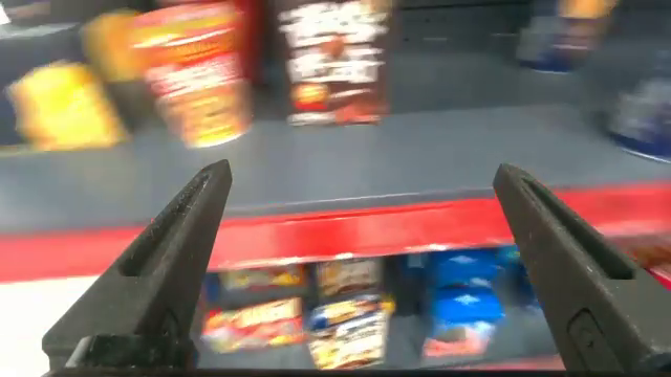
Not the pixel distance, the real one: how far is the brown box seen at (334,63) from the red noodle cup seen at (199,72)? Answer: Approximately 11.2cm.
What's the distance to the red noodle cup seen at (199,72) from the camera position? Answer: Approximately 27.3cm.
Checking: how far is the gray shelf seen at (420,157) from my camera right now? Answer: Approximately 31.1cm.
